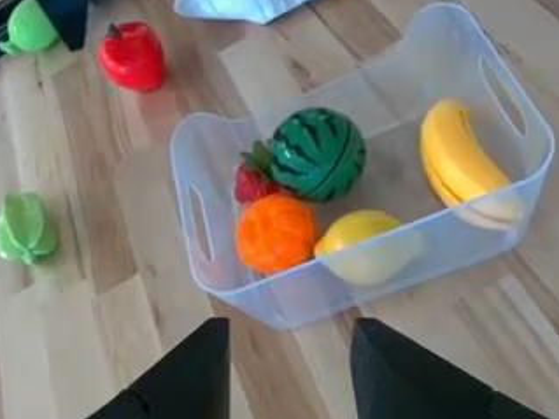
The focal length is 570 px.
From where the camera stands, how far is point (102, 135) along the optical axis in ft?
1.683

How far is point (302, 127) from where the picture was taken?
13.99 inches

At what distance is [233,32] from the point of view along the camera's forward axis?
1.710ft

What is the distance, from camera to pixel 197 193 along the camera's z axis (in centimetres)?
36.5

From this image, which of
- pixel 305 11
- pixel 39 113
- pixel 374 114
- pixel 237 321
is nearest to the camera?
pixel 237 321

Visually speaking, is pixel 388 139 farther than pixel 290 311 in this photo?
Yes

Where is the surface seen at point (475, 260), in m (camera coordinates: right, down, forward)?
(0.115, 0.030, 0.337)

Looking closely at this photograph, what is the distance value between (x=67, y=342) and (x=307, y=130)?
235 millimetres

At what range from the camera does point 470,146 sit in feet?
1.108

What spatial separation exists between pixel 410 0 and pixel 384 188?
175 millimetres

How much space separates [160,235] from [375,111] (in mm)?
185

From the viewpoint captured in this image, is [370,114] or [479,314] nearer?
[479,314]

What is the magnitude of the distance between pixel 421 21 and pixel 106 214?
0.278 meters

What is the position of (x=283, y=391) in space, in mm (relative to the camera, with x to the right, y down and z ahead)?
(2, 110, 337)

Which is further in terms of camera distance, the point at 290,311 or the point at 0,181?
the point at 0,181

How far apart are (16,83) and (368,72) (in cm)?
38.6

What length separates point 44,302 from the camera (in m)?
0.436

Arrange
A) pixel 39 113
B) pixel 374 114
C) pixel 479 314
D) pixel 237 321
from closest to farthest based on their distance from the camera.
1. pixel 479 314
2. pixel 237 321
3. pixel 374 114
4. pixel 39 113

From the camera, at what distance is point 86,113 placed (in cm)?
53.7

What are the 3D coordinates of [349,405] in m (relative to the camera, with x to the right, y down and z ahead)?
(0.040, 0.113, 0.321)

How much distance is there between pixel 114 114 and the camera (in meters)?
0.521

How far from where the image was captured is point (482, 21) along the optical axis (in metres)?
0.433

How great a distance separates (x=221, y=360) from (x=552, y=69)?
37.9 cm
